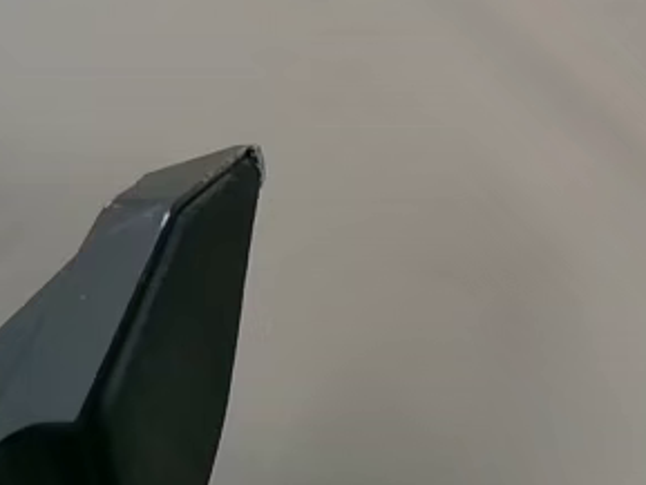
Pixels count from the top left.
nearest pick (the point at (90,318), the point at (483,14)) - The point at (90,318).
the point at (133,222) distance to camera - 7.8 cm.
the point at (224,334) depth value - 9.0 cm.
